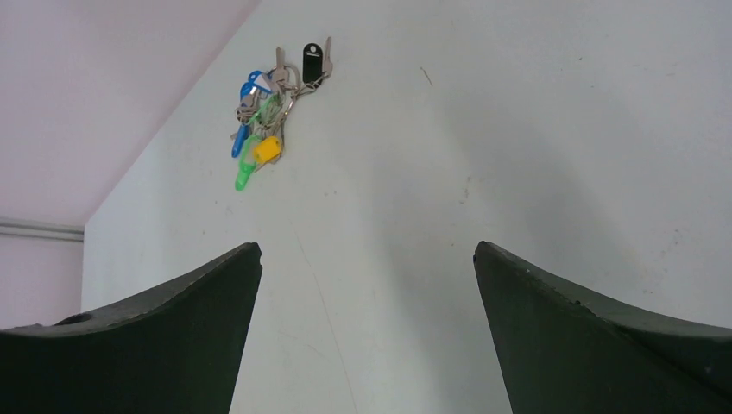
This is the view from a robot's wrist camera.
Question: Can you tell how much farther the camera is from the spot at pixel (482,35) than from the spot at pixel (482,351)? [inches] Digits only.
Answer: 1.8

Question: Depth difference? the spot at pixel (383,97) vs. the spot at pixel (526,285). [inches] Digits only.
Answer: 9.9

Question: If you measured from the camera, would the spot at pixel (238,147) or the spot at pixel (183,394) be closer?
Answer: spot at pixel (183,394)

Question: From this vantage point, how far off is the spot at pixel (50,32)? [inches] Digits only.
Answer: 19.8

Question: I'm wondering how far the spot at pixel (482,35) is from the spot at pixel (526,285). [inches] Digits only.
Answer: 10.2

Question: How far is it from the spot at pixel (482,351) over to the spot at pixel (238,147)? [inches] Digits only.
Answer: 15.4

